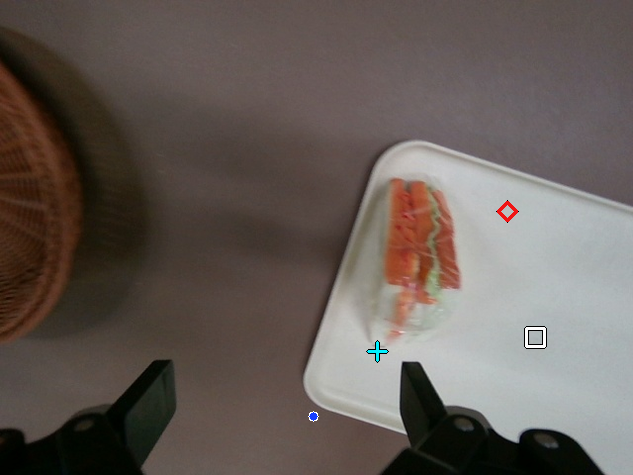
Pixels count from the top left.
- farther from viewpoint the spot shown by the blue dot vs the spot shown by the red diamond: the spot shown by the blue dot
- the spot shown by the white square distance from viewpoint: 34.2 cm
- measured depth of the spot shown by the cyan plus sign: 36.2 cm
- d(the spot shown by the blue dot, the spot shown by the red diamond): 27.4 cm
